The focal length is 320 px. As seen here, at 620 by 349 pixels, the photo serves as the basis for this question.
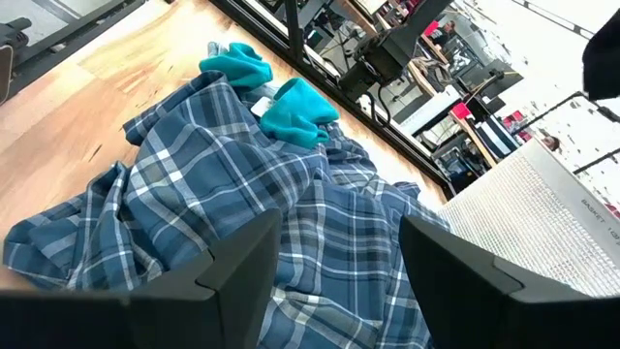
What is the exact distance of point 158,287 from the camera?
2.29 inches

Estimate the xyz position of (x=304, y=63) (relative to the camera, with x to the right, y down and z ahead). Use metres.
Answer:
(-0.004, -0.205, 0.577)

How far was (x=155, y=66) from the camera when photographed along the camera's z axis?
0.318 m

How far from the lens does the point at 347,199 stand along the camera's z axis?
202mm

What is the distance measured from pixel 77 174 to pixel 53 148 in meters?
0.022

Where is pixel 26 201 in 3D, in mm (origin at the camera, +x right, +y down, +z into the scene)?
(-156, 15, 173)

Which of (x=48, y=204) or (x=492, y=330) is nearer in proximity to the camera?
(x=492, y=330)

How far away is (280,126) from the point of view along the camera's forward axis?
21.4 centimetres

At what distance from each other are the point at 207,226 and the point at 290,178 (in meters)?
0.048

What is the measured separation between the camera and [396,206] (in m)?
0.246

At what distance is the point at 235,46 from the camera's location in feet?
1.015

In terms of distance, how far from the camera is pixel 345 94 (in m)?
0.633

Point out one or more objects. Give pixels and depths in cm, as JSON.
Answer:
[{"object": "blue plaid shirt", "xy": [243, 205], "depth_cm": 15.5}]

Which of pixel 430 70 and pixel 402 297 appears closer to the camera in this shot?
pixel 402 297

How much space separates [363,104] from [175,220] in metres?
0.581

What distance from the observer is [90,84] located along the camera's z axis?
0.250 metres

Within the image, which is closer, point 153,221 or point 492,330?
point 492,330

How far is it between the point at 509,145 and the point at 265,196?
11.338 ft
